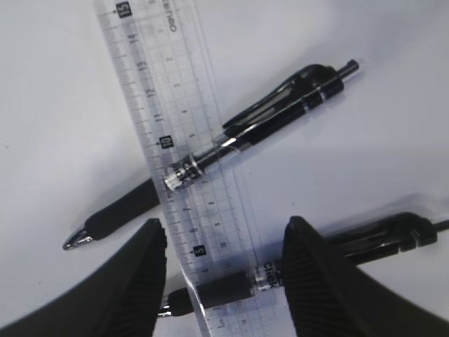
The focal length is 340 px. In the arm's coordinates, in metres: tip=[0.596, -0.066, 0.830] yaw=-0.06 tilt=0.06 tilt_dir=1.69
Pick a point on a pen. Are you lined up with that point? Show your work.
Pen: pixel (403, 232)
Going straight down, the gripper lands at: (221, 184)
Offset right in the image ~ 0.079 m
Offset up in the image ~ -0.019 m
Image right, in the arm's axes = (cos(yaw), sin(yaw)) = (cos(-0.06), sin(-0.06)) = (0.998, -0.060)
Image up, in the arm's axes = (-sin(yaw), cos(yaw)) = (0.060, 0.998)
Move = offset right * image right + offset up * image up = 0.079 * (0.998, -0.060) + (-0.019) * (0.060, 0.998) = (0.078, -0.024) m
Target = tip + move = (0.596, -0.066) + (0.078, -0.024) = (0.674, -0.090) m
Distance to move = sqrt(0.078**2 + (-0.024)**2) = 0.082 m
Lined up (within 0.02 m)? 0.082 >= 0.02, so no
